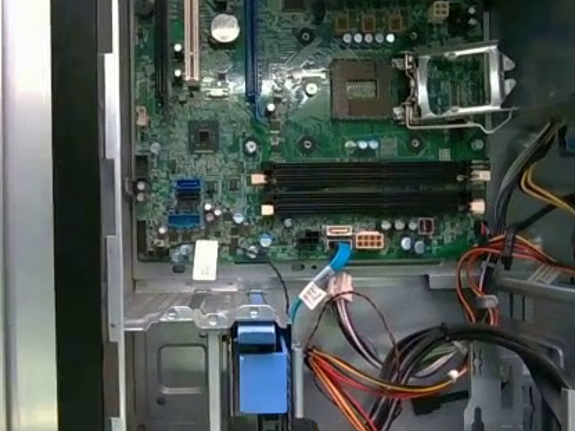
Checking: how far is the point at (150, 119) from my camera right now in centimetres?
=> 37.3
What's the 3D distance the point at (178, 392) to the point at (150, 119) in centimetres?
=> 19.5
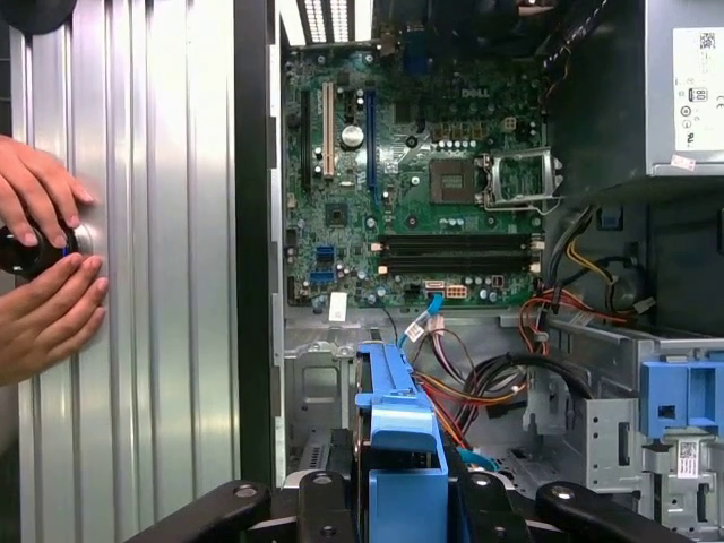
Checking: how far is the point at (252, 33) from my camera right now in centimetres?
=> 26.6
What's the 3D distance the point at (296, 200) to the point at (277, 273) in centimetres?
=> 16.3
